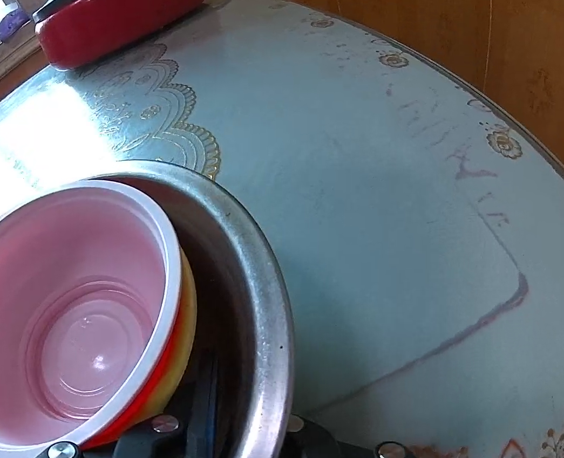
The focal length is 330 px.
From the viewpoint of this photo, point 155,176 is 0.13 m away.
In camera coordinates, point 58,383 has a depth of 0.11 m.
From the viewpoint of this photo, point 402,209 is 0.17 m away.
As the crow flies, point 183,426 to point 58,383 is 0.09 m.
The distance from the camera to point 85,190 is 0.12 m.
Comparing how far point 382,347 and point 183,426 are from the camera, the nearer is point 183,426.
